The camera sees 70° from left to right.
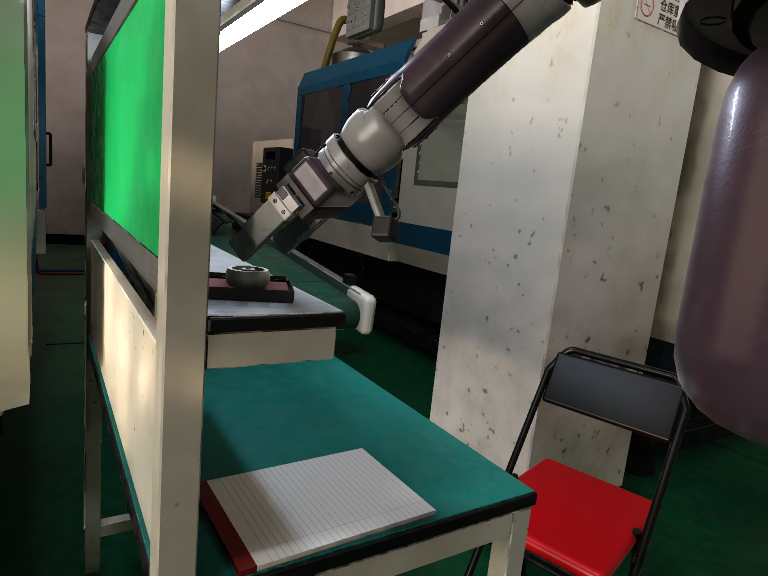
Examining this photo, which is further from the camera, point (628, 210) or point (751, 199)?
point (628, 210)

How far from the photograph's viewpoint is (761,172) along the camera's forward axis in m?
0.093

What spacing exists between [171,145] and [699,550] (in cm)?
234.9

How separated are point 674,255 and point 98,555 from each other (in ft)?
7.717

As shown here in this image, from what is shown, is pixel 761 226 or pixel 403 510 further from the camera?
pixel 403 510

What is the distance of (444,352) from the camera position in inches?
85.21

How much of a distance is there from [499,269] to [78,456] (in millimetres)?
1873

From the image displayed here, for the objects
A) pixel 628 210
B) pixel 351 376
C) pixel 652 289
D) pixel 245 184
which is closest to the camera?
pixel 351 376

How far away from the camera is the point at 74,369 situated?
320.7 centimetres

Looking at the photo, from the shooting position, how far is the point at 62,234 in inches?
311.12

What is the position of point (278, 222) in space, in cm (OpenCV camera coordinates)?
(-11.2, -6.9, 57.8)

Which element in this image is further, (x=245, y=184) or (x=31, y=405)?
(x=245, y=184)

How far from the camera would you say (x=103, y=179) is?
1149 mm

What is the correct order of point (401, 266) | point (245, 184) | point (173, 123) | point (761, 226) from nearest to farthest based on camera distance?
1. point (761, 226)
2. point (173, 123)
3. point (401, 266)
4. point (245, 184)

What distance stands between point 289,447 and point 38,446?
1.909 m

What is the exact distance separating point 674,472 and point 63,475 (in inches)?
107.13

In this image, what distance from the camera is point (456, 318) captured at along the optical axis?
2.100 metres

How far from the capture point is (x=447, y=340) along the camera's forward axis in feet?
7.046

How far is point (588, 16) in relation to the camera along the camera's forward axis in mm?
1584

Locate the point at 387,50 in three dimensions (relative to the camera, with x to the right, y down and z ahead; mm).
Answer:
(26, -1798, 4129)

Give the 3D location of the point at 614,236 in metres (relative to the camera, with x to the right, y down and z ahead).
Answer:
(0.760, -0.170, 1.798)

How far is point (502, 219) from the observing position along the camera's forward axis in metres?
1.886

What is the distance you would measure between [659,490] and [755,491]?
1.648m
